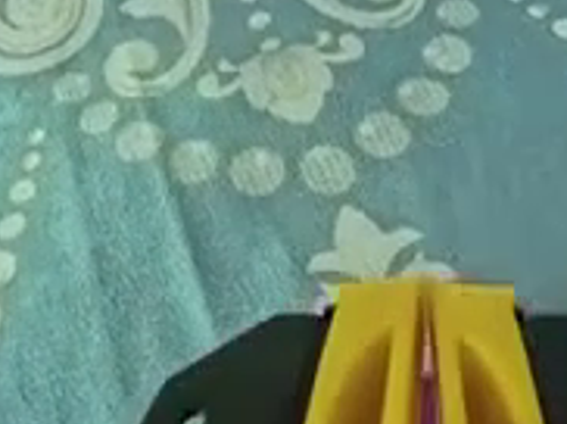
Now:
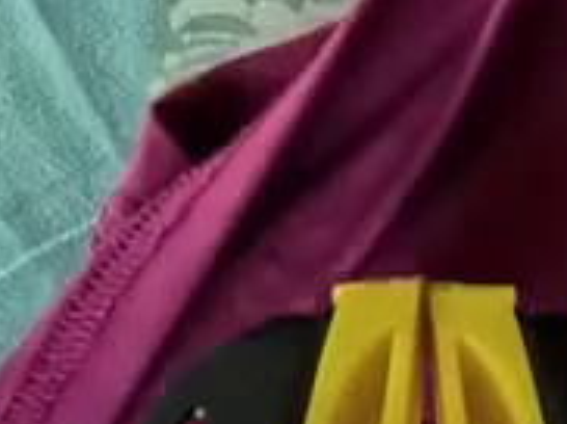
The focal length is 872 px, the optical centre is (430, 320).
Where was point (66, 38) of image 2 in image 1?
[216, 302]
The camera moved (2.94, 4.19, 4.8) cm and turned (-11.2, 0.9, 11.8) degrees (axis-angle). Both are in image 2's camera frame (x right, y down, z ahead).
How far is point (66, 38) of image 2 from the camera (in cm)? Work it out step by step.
In image 1: (216, 302)
Lens distortion: too large to triangulate
Depth ≈ 26.8 cm
